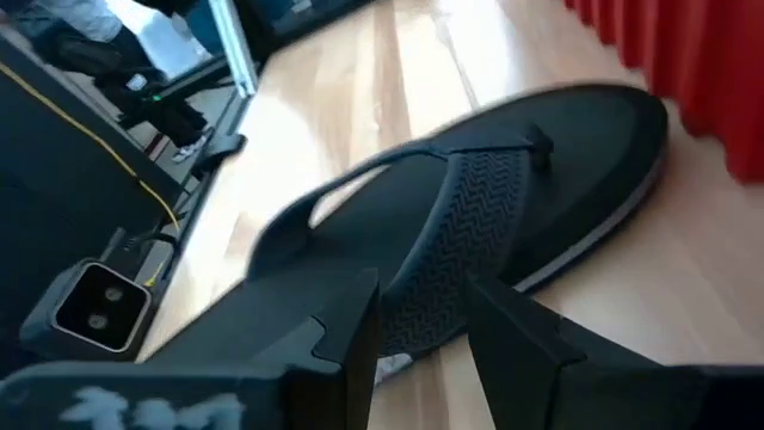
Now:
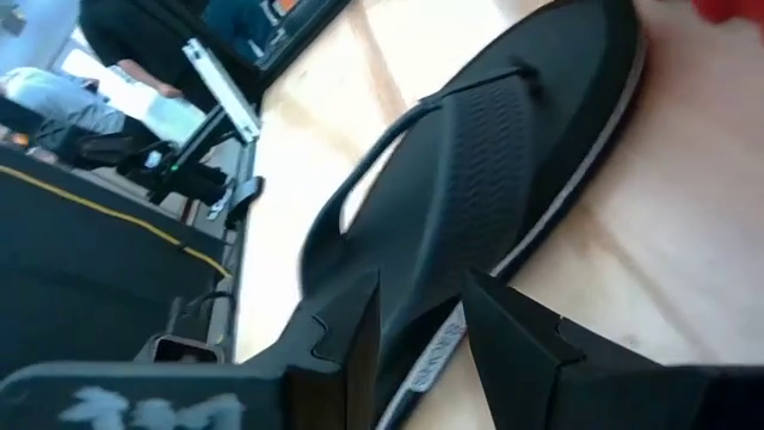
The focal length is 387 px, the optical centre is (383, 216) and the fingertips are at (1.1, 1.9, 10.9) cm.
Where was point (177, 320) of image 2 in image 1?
[114, 251]
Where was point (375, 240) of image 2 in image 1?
[342, 246]
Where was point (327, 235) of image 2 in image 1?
[292, 228]
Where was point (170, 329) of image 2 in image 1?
[104, 257]
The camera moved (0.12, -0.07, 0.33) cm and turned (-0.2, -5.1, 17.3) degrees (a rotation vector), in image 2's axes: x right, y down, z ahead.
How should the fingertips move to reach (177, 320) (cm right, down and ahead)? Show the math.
Same point in image 1: (114, 251)
Lens distortion: small
With the camera's turn undone = (114, 251) rotated by (0.2, 5.1, -17.3) degrees = (183, 317)
Disparity in x = 183 - 177 = 6 px, too small to triangulate
Estimated depth: about 25.7 cm
Right of the camera: about -13.9 cm
Down from the camera: about 7.0 cm
From the fingertips = (right, down, depth) - fingertips = (-13.9, 7.0, 25.7) - (1.1, 1.9, 10.9) = (-15.0, 5.1, 14.8) cm
Would the fingertips close on that exact spot? no
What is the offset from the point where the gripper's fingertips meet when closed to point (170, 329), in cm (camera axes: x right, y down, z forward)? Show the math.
Same point in image 1: (104, 257)
Lens distortion: small
With the camera's turn undone = (104, 257) rotated by (0.2, 5.1, -17.3) degrees = (176, 325)
Disparity in x = 176 - 170 = 6 px, too small to triangulate
Estimated depth: about 24.8 cm
Right of the camera: about -13.9 cm
Down from the camera: about 7.3 cm
From the fingertips = (right, down, depth) - fingertips = (-13.9, 7.3, 24.8) - (1.1, 1.9, 10.9) = (-15.0, 5.4, 13.9) cm
Would the fingertips close on that exact spot? no
